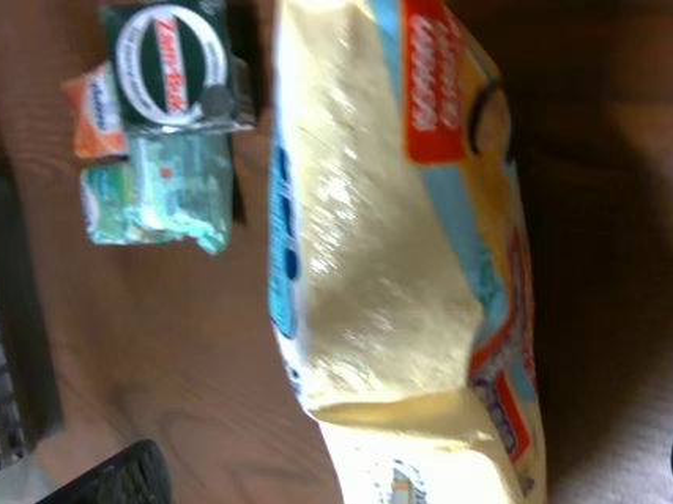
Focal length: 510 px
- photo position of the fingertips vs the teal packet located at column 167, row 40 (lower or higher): Lower
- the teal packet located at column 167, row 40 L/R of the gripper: Left
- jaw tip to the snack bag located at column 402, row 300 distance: 0.04 metres
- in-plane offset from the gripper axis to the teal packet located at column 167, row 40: Left: 0.12 metres and up: 0.08 metres
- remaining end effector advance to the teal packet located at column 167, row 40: 0.20 metres
